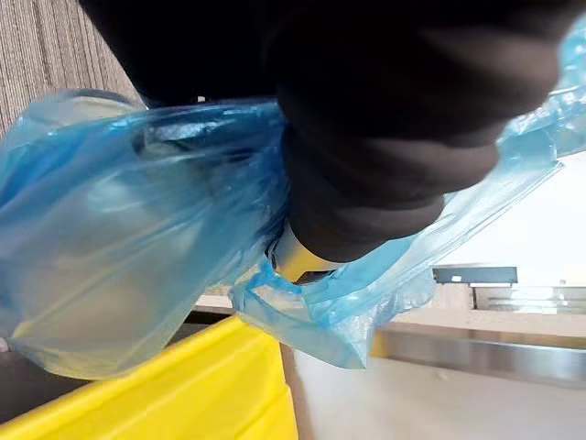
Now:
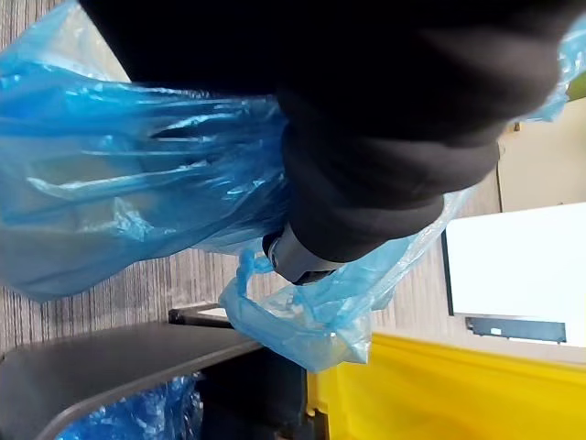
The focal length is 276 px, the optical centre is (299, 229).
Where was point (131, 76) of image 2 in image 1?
on the gripper
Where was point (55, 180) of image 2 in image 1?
out of view
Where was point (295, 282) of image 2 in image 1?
on the gripper
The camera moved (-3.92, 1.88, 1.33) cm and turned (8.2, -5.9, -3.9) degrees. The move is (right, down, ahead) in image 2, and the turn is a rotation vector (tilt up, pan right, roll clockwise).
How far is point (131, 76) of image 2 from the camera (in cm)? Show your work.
In image 1: it moves with the camera, so can't triangulate
Depth ≈ 8.5 cm
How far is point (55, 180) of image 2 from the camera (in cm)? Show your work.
In image 1: out of view, so can't triangulate
Depth ≈ 11.3 cm
